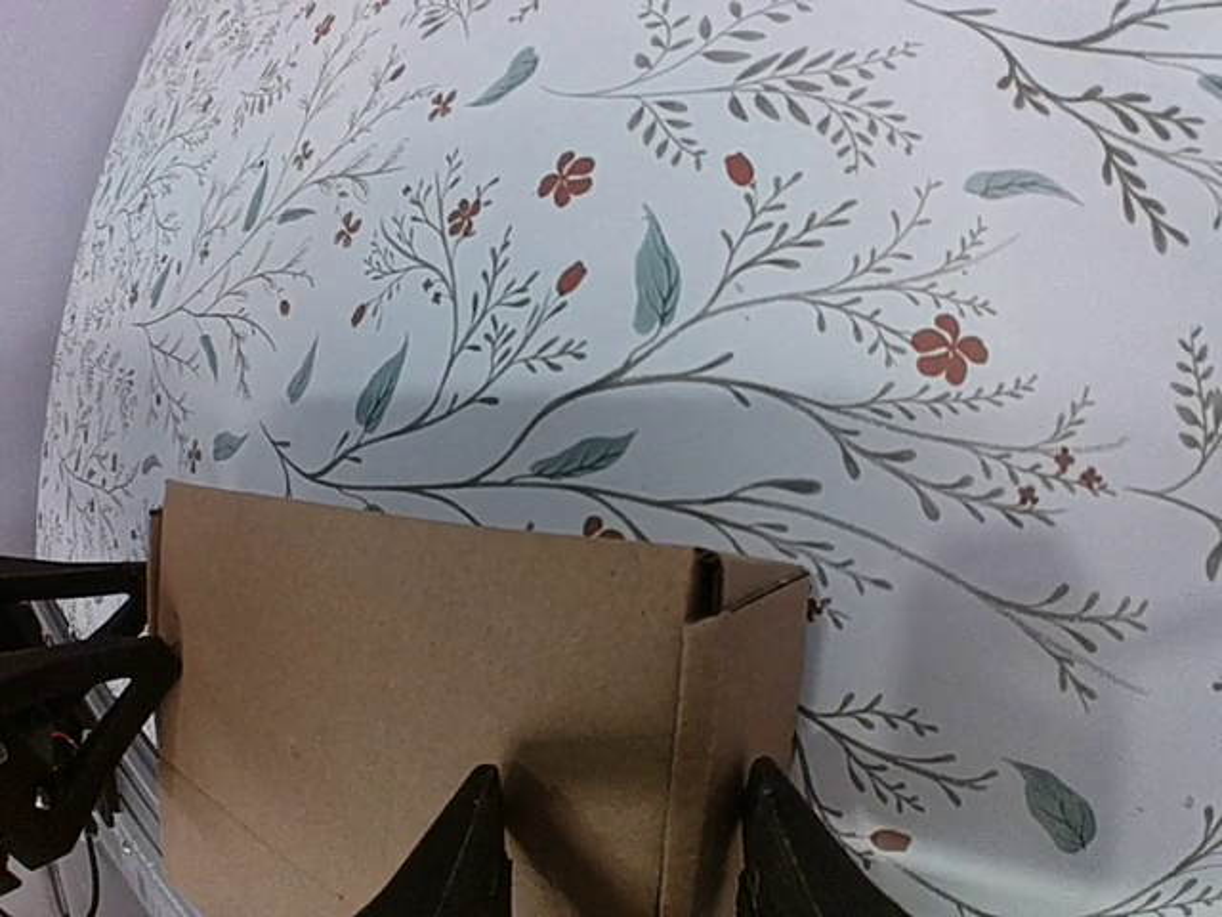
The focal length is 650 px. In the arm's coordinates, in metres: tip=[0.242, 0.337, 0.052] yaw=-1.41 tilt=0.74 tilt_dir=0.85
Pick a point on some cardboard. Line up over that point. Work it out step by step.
Cardboard: pixel (371, 654)
Going straight down, the gripper lands at: (621, 790)
Gap right in the picture ≈ -0.049 m
Gap up in the picture ≈ 0.018 m
Picture right, in the arm's axes = (cos(yaw), sin(yaw)) = (cos(-1.41), sin(-1.41)) = (0.160, -0.987)
Picture up, in the arm's axes = (-sin(yaw), cos(yaw)) = (0.987, 0.160)
Move = gap right · picture right + gap up · picture up = -0.049 · (0.160, -0.987) + 0.018 · (0.987, 0.160) = (0.010, 0.051) m
Goal = tip + move = (0.242, 0.337) + (0.010, 0.051) = (0.252, 0.388) m
Length of the move = √(0.010² + 0.051²) = 0.052 m
Already lined up (within 0.02 m)? 0.052 ≥ 0.02, so no
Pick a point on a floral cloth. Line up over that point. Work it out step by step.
Floral cloth: pixel (829, 285)
Going straight down, the gripper lands at: (621, 790)
Gap right in the picture ≈ 0.028 m
Gap up in the picture ≈ 0.090 m
Picture right, in the arm's axes = (cos(yaw), sin(yaw)) = (cos(-1.41), sin(-1.41)) = (0.160, -0.987)
Picture up, in the arm's axes = (-sin(yaw), cos(yaw)) = (0.987, 0.160)
Move = gap right · picture right + gap up · picture up = 0.028 · (0.160, -0.987) + 0.090 · (0.987, 0.160) = (0.093, -0.013) m
Goal = tip + move = (0.242, 0.337) + (0.093, -0.013) = (0.335, 0.324) m
Length of the move = √(0.093² + (-0.013)²) = 0.094 m
Already lined up (within 0.02 m)? 0.094 ≥ 0.02, so no
